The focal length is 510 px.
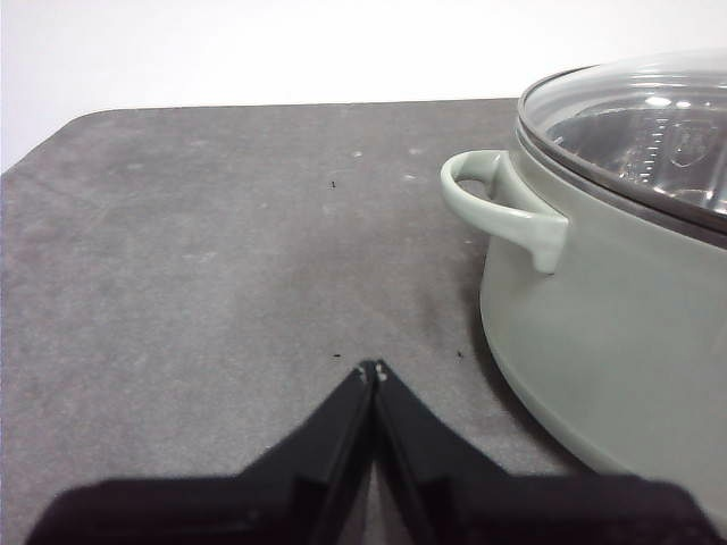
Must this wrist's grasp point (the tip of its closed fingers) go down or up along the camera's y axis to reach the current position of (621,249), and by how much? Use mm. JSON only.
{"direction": "up", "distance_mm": 35}

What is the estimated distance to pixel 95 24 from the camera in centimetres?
67.0

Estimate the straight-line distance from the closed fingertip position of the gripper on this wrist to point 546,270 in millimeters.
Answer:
101

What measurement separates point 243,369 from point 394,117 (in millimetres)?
470

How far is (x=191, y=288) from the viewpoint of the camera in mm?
365

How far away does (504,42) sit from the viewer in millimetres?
724

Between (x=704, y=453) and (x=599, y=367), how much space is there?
43 millimetres

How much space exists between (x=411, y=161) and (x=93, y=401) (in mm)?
385

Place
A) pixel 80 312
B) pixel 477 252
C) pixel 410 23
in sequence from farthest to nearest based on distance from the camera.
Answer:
pixel 410 23
pixel 477 252
pixel 80 312

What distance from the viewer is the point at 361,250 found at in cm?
40.6

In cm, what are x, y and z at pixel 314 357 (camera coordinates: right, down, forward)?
(-3.5, 5.0, 30.7)

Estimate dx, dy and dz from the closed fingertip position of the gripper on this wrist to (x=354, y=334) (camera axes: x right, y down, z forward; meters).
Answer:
(-0.011, 0.012, 0.191)

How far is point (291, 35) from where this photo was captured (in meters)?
0.697

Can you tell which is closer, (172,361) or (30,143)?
(172,361)

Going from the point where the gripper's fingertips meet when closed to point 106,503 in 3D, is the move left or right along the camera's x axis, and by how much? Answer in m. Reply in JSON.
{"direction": "left", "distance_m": 0.028}

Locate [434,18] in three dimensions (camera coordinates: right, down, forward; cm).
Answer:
(8.4, -34.4, 70.0)

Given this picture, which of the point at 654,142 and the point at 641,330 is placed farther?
the point at 654,142

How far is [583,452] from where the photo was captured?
0.735ft

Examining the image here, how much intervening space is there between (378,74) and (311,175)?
28.3cm

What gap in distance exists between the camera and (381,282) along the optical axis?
37.1cm

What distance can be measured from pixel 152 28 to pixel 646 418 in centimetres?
72.7

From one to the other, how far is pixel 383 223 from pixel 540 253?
0.837 ft

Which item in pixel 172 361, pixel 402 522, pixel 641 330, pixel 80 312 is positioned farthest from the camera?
pixel 80 312

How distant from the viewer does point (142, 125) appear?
0.664 m

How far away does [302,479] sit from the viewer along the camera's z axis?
62mm

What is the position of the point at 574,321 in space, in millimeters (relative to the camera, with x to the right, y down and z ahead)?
(79, 19, 202)
